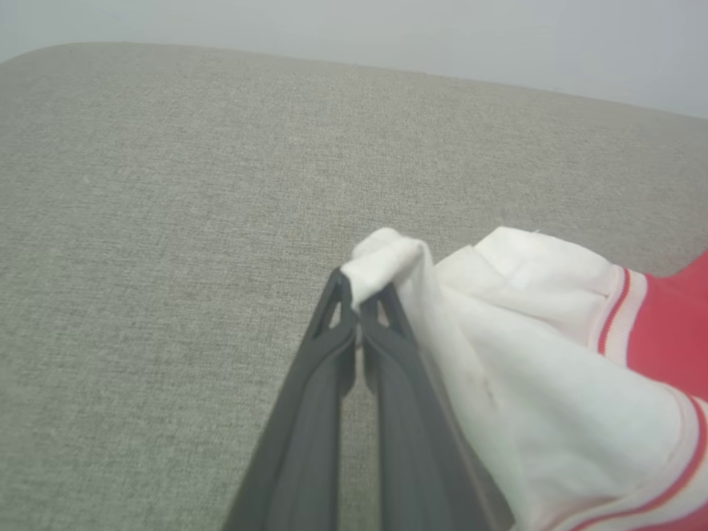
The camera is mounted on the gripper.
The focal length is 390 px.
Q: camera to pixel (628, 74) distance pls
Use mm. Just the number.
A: 537
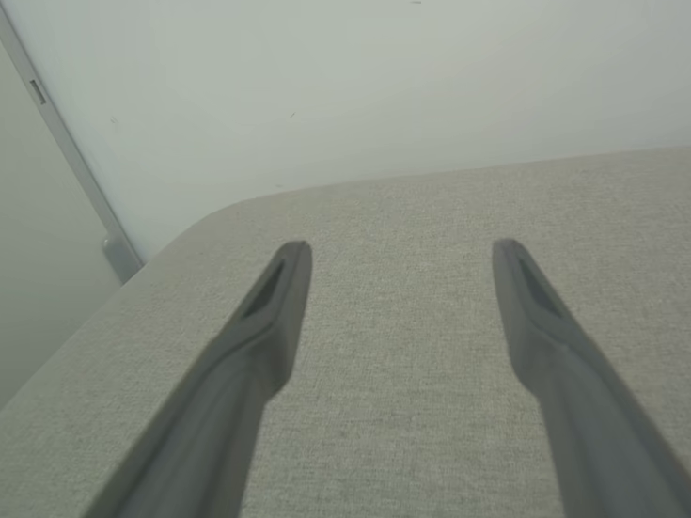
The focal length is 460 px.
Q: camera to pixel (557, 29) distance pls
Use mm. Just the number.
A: 507
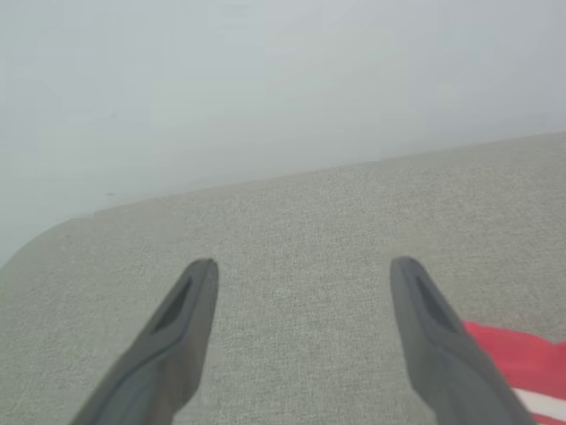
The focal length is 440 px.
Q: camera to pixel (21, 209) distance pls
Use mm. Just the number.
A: 731
